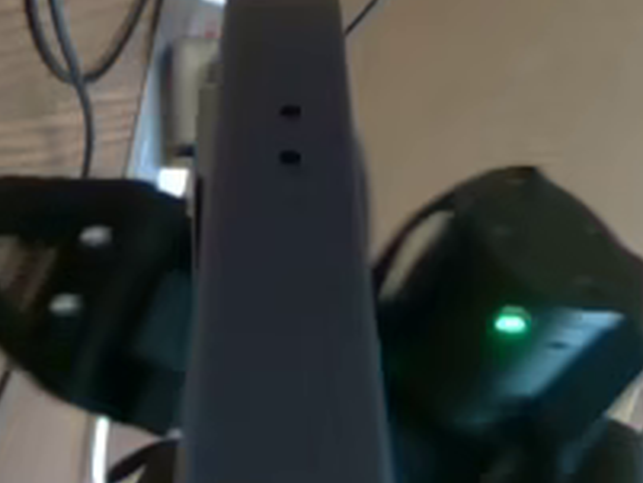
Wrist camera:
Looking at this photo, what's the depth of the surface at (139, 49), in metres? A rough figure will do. 0.61
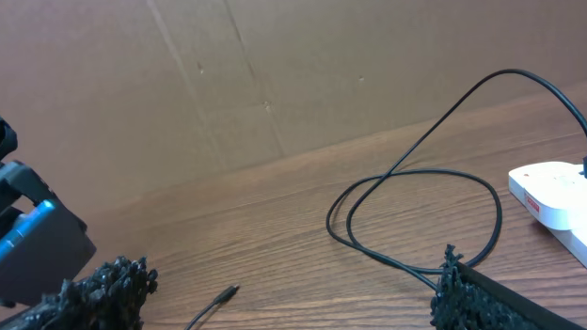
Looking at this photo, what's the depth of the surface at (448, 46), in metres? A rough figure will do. 0.52
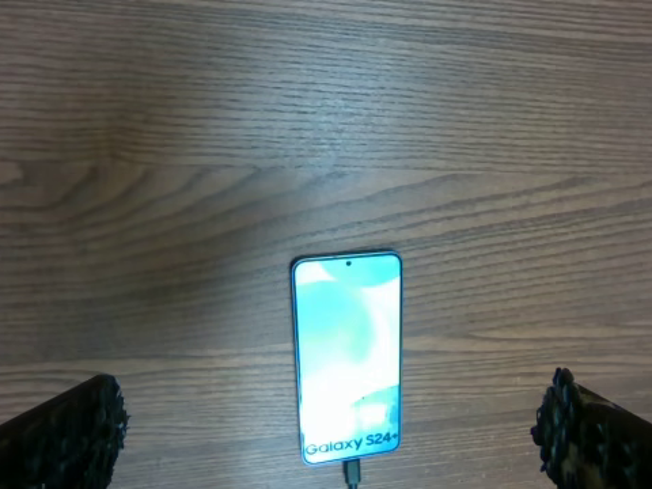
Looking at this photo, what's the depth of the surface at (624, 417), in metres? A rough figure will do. 0.07
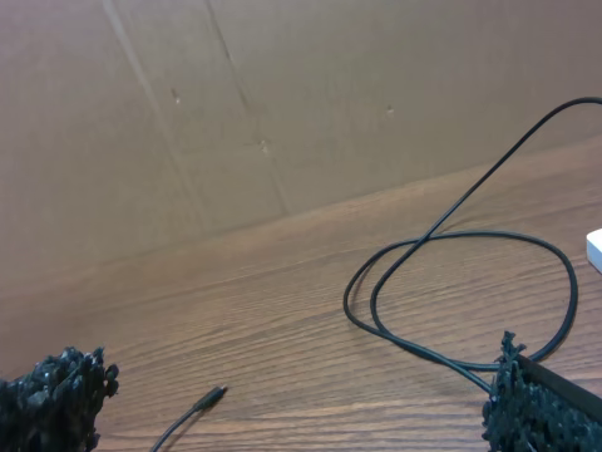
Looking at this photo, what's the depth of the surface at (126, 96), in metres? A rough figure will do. 0.61
